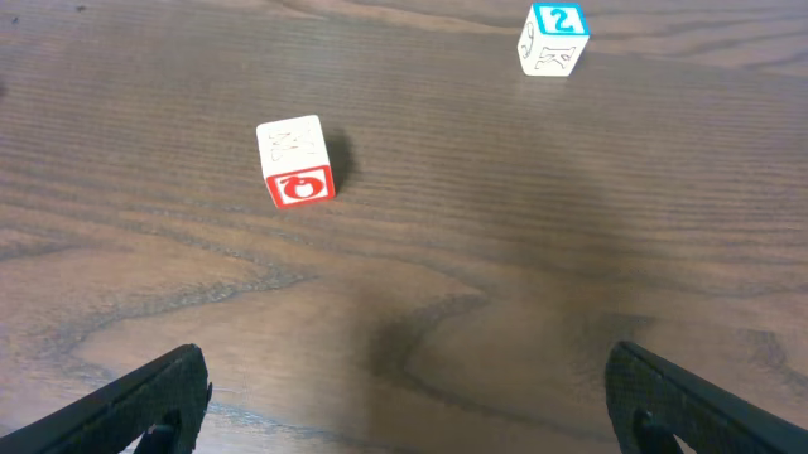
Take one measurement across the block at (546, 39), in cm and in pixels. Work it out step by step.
True size ~ 3.9 cm
Edges: (520, 39), (587, 39)
Size in pixels = 587 - 520 = 67 px
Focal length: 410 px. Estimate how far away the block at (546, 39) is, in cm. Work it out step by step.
Distance from the camera = focal length * true size / size in pixels = 410 * 3.9 / 67 = 23.9 cm
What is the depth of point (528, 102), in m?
0.245
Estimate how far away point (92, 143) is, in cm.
21.8
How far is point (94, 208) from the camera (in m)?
0.201
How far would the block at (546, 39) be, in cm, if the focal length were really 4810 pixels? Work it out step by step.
Distance from the camera = focal length * true size / size in pixels = 4810 * 3.9 / 67 = 280.0 cm
